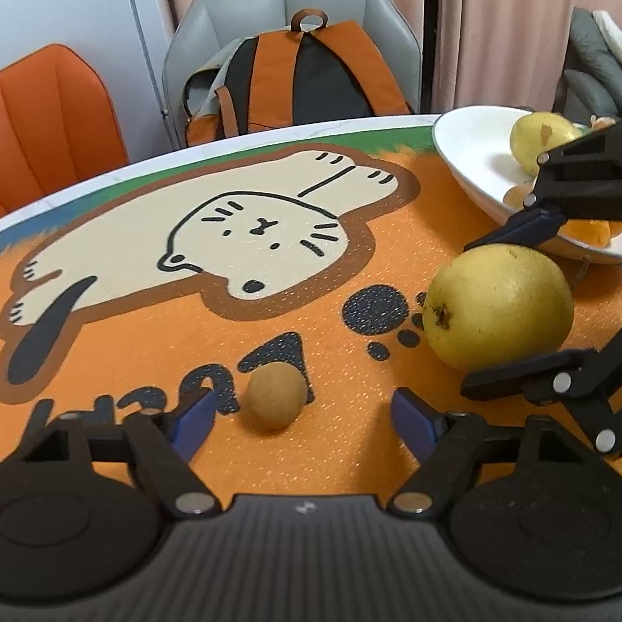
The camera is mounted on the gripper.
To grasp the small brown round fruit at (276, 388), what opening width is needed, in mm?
27 millimeters, roughly.
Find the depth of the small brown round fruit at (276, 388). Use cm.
I'd say 15.3 centimeters.
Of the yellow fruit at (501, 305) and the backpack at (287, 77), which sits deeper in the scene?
The more distant is the backpack.
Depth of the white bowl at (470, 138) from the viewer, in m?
I'd estimate 0.272 meters.
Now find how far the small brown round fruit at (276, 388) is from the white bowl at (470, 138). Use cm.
Roughly 26.3 centimeters in a straight line.
